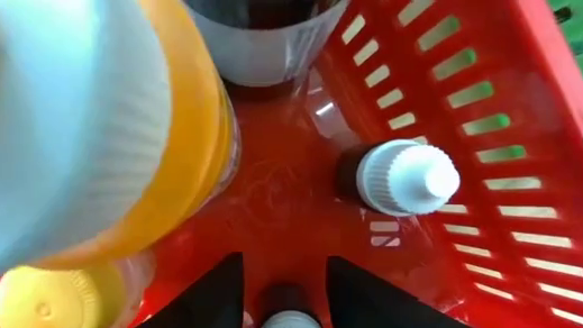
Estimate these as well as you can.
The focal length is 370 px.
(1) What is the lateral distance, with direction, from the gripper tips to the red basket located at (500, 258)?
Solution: right 6 centimetres
